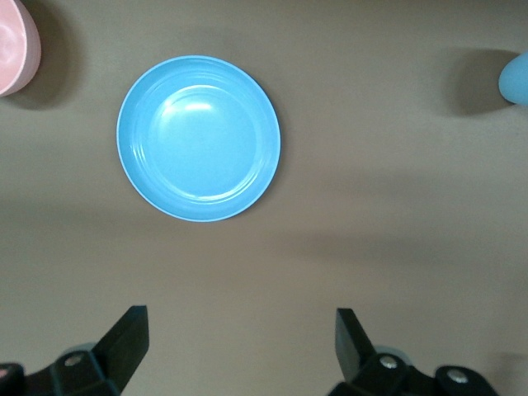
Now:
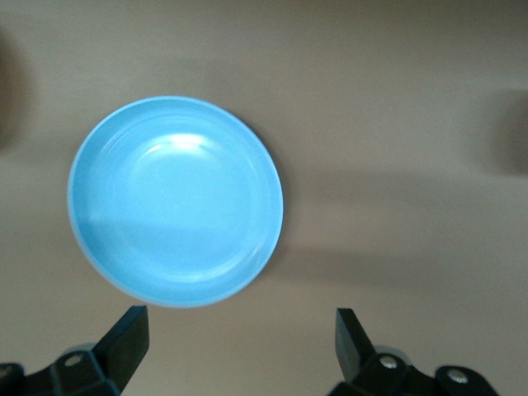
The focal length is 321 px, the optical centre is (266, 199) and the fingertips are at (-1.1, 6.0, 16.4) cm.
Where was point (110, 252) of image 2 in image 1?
[147, 181]
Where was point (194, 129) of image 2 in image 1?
[211, 83]
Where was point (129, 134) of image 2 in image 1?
[161, 87]
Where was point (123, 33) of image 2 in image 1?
[154, 8]
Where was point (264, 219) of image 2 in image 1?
[266, 151]
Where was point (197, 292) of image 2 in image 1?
[214, 212]
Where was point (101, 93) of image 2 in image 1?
[138, 56]
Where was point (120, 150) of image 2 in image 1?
[154, 100]
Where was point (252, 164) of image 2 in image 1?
[257, 111]
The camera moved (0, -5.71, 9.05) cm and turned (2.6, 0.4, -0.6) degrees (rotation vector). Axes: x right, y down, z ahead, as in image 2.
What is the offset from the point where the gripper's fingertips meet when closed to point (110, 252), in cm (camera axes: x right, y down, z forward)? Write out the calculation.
In image 1: (147, 181)
Lens distortion: small
Without the rotation = (147, 181) rotated by (-2.6, -0.4, 0.6) degrees = (145, 194)
Parallax in y = 194 - 252 = -58 px
Pixels from centre = 194 - 199 = -5 px
Depth = (focal length · move down - pixels from centre · move ahead) / parallax = (321 · (-5.71) - (-5) · 9.05) / (-58) = (-1832.91 - (-45.25)) / (-58) = -1787.66 / (-58) = 30.8 cm
Right of the camera ≈ -15.0 cm
Down from the camera ≈ 5.2 cm
Offset = (right, down, depth) - fingertips = (-15.0, 5.2, 30.8) - (-1.1, 6.0, 16.4) = (-13.9, -0.8, 14.4) cm
If I closed now, would that point be between the fingertips? no
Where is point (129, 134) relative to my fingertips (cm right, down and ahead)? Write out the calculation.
In image 1: (161, 87)
Lens distortion: small
Without the rotation = (161, 87) rotated by (-2.6, -0.4, 0.6) degrees = (161, 102)
Parallax in x = 161 - 129 = 32 px
Pixels from centre = 161 - 266 = -105 px
Depth = (focal length · move right - pixels from centre · move ahead) / parallax = (321 · 0 - (-105) · 9.05) / 32 = (0 - (-950.25)) / 32 = 950.25 / 32 = 29.7 cm
Right of the camera ≈ -12.8 cm
Down from the camera ≈ -6.1 cm
Offset = (right, down, depth) - fingertips = (-12.8, -6.1, 29.7) - (-1.1, 6.0, 16.4) = (-11.7, -12.1, 13.3) cm
If I closed now, would that point be between the fingertips? no
